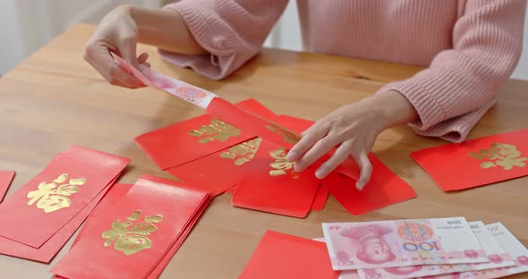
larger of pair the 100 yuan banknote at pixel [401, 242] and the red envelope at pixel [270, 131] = The red envelope.
